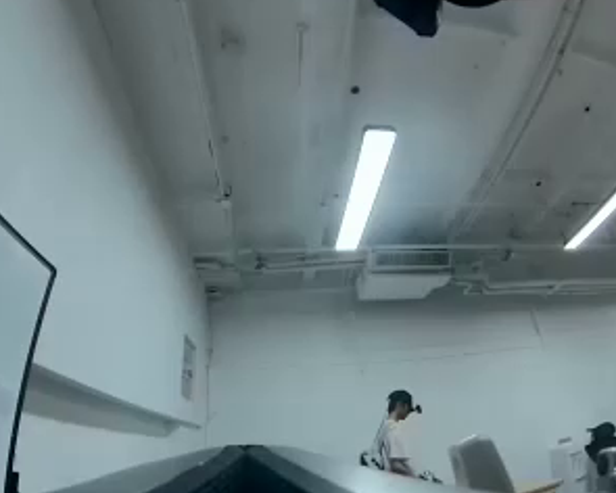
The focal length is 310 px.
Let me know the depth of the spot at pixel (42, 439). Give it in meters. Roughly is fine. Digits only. 0.84
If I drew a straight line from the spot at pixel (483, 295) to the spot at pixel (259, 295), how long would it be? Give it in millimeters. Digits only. 3085
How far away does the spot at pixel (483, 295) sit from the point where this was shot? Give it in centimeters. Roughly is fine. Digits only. 420
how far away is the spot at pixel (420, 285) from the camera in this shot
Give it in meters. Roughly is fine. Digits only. 3.66
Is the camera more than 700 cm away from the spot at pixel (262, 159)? No.
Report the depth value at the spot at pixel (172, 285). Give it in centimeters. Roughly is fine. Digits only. 246
